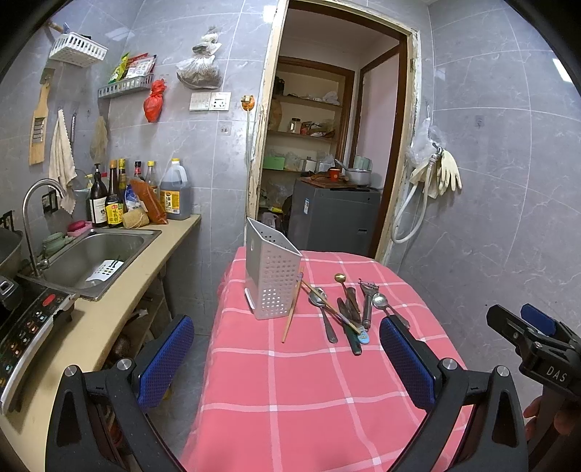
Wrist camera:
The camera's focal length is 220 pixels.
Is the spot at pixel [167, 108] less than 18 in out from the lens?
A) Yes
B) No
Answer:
B
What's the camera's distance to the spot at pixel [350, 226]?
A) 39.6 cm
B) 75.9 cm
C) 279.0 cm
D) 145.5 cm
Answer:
D
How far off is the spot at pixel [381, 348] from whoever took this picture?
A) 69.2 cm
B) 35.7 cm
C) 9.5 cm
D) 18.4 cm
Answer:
B
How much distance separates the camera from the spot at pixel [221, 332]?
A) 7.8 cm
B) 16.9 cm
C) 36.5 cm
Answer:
C
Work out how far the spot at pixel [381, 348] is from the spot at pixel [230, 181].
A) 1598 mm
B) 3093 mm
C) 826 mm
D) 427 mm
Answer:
C
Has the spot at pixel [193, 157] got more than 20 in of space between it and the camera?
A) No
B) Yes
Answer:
B
